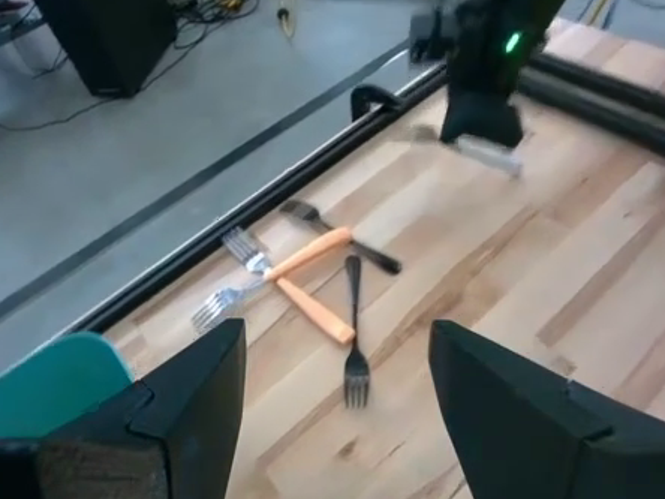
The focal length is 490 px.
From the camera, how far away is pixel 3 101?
2.513 meters

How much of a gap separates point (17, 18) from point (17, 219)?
3.864 feet

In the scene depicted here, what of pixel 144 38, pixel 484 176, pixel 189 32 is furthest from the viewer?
pixel 189 32

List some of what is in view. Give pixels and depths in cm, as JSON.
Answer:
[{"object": "black fork", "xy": [357, 364], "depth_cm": 46.5}, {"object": "loose orange-handled forks", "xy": [315, 307], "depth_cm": 50.2}]

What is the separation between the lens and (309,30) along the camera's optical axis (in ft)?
8.228

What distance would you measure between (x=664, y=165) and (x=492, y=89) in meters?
0.256

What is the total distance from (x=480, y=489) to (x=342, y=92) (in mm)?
2188

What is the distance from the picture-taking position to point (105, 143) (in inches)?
85.52

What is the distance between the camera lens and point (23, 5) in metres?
2.388

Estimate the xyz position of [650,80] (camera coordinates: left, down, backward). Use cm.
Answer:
(-40.1, -21.5, -64.5)

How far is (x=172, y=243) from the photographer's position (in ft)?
5.693

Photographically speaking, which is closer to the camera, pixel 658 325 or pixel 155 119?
pixel 658 325

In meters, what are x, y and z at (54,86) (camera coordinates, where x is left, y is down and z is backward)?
(1.516, -0.891, -2.524)

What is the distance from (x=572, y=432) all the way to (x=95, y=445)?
56 millimetres

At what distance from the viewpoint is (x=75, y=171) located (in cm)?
207.9

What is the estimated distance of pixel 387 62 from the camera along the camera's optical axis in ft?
7.322

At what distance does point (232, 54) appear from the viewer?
2473mm
